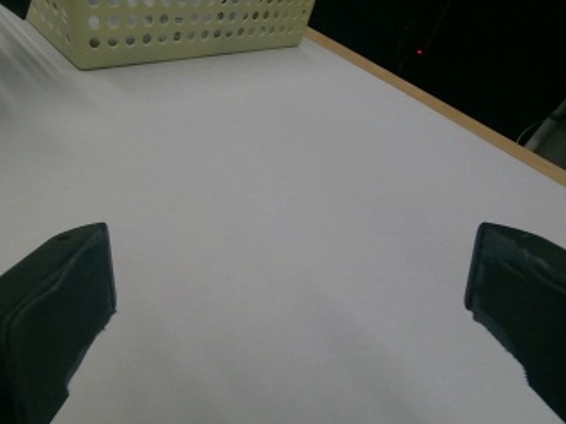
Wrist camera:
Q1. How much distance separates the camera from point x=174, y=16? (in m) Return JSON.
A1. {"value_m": 0.316}

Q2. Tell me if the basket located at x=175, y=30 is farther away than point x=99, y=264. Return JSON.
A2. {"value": true}

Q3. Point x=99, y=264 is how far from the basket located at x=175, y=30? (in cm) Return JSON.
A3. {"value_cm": 30.3}

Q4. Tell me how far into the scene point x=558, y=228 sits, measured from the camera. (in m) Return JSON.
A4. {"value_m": 0.306}

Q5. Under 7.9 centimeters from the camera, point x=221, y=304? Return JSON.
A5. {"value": false}

